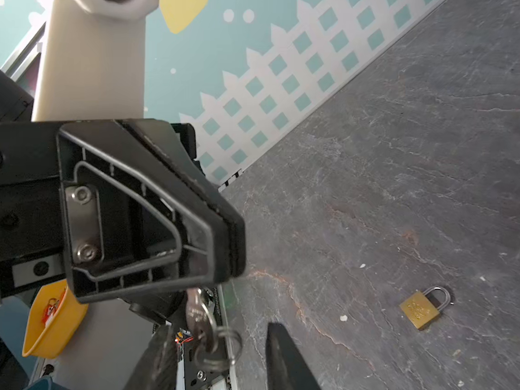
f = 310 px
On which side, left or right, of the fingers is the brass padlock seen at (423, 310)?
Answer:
right
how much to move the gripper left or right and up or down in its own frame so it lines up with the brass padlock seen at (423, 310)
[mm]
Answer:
right: 190mm / down: 147mm
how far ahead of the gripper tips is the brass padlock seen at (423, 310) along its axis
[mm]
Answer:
around 135mm
